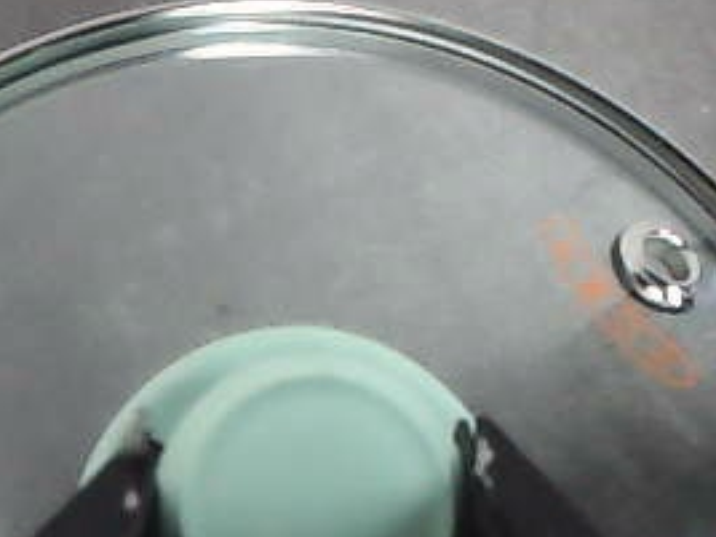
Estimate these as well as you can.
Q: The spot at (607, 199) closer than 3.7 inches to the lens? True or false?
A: False.
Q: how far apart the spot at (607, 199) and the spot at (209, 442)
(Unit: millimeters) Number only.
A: 78
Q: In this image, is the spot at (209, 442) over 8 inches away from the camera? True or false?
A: False.
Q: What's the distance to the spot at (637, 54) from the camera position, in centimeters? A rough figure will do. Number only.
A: 44
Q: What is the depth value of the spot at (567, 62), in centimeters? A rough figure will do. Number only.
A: 43
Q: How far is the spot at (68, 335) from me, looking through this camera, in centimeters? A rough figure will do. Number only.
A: 17
